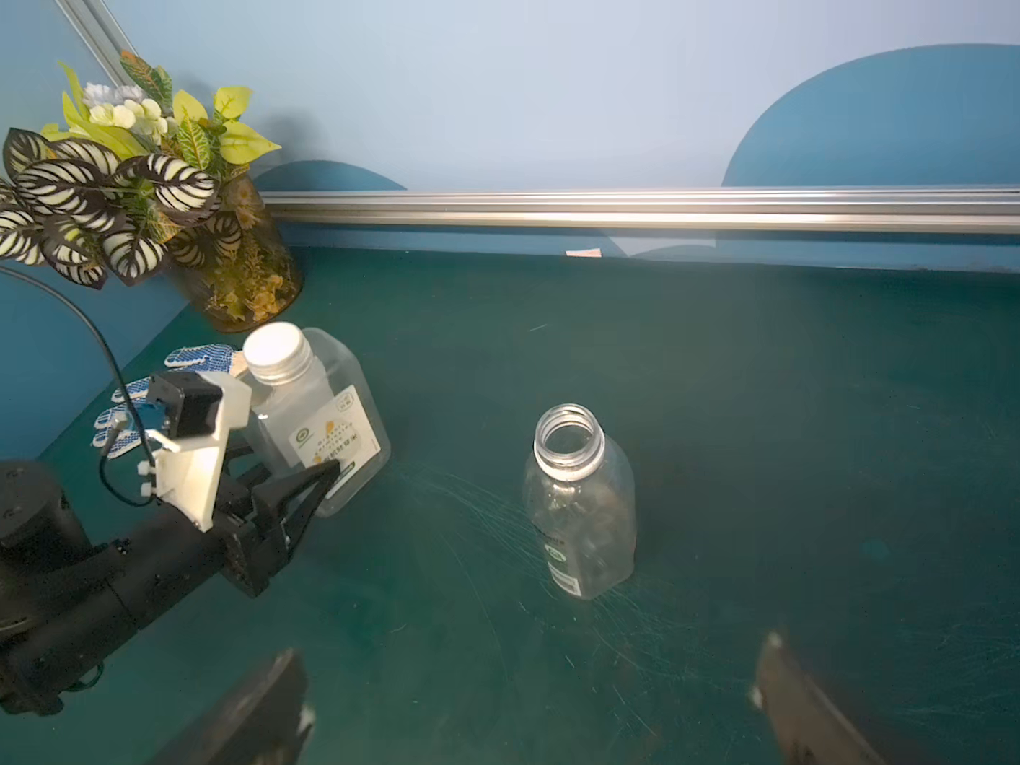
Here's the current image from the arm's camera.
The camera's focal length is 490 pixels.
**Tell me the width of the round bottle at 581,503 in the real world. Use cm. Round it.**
Somewhere near 7 centimeters.

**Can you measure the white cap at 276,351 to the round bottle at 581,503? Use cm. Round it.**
Approximately 23 centimeters.

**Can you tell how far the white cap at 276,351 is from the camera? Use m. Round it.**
About 0.34 meters.

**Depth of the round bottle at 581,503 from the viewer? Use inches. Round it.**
Roughly 11 inches from the viewpoint.

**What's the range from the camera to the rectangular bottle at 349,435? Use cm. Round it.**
40 centimeters, roughly.

